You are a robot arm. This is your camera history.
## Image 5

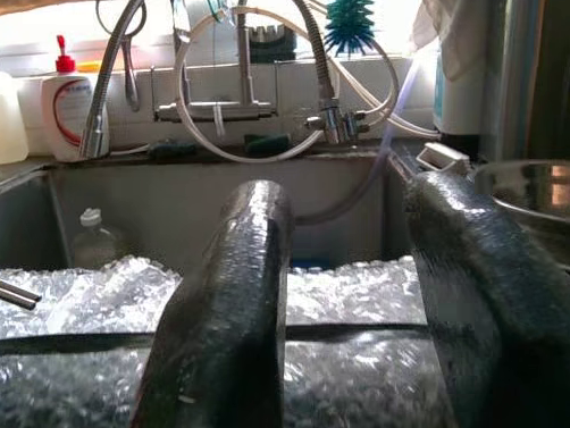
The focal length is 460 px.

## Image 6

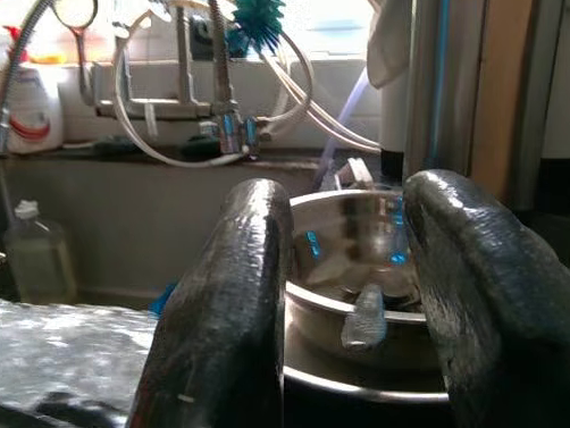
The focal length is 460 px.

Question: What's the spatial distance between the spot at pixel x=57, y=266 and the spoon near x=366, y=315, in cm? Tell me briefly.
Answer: Around 65.0 centimeters, point to point.

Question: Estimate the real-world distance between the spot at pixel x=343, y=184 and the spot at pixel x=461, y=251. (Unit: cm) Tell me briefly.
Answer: Best guess: 40.2 centimeters.

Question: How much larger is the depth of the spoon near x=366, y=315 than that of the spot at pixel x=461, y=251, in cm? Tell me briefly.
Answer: Depth difference is 9.8 centimeters.

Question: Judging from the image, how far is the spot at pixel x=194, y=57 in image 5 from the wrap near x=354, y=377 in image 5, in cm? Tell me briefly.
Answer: It's about 61.0 centimeters.

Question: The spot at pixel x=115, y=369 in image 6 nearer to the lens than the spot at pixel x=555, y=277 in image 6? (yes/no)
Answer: no

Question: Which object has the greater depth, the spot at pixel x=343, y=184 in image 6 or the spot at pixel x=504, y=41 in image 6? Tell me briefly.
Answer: The more distant is the spot at pixel x=343, y=184 in image 6.

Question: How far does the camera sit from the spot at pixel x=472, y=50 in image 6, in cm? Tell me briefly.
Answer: Somewhere near 34.3 centimeters.

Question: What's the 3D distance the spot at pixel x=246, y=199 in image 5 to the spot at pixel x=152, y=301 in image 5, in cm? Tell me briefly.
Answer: approx 17.3 centimeters

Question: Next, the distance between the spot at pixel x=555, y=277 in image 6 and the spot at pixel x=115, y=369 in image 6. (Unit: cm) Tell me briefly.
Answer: approx 16.6 centimeters

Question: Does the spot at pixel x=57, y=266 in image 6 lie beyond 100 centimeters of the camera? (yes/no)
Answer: no

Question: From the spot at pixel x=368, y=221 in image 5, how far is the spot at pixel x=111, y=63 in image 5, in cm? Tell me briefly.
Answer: My estimate is 42.3 centimeters.

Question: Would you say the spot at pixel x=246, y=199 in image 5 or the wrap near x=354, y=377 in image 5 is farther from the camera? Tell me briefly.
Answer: The wrap near x=354, y=377 in image 5 is the farther one.

